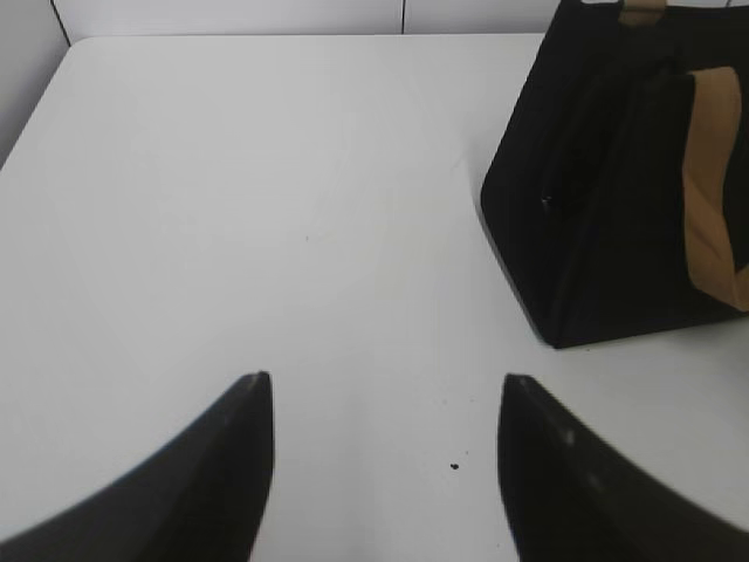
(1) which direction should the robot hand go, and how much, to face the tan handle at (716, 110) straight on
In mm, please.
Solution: right by 180, then up by 40
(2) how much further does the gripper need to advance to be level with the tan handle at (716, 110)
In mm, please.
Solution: 223
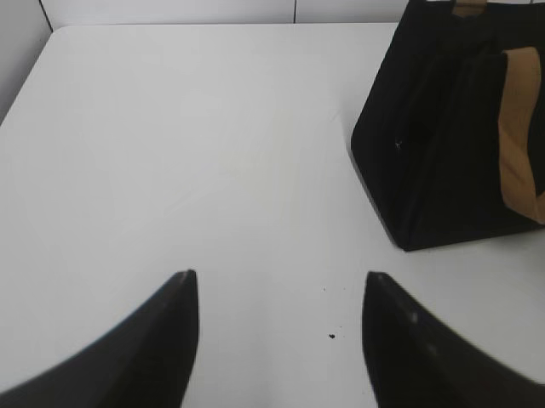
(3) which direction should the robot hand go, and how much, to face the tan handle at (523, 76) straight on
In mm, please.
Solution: right by 180, then up by 42
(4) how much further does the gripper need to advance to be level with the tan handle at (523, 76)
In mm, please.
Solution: 222
